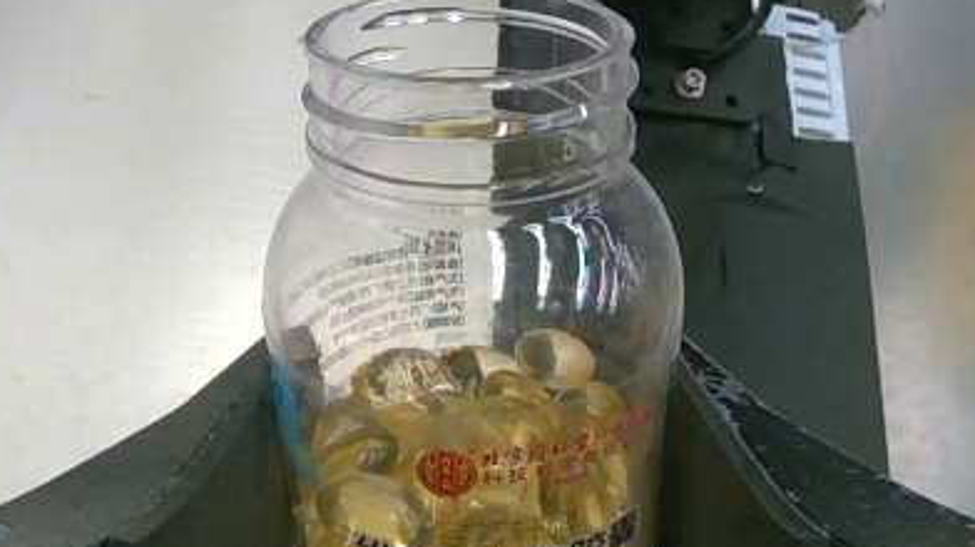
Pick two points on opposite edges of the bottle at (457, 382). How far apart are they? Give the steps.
True size ≈ 4.8 cm
Edges: (274, 382), (667, 382)
Size in pixels = 667 - 274 = 393 px
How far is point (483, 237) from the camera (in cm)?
10.4
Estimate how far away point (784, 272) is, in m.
0.420
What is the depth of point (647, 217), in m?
0.116
